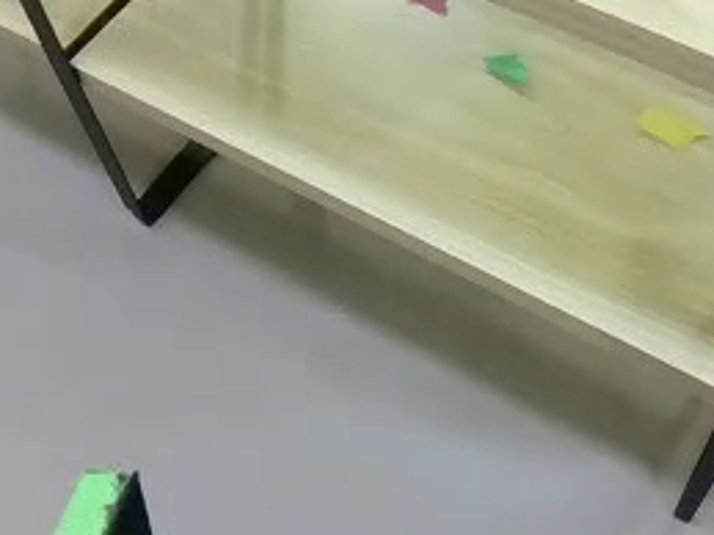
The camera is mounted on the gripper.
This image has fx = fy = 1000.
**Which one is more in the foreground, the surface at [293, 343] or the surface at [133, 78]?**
The surface at [133, 78].

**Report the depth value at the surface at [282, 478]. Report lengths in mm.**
567 mm.

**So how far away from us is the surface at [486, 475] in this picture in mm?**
554 mm.

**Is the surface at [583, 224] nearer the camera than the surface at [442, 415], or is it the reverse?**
The surface at [583, 224].

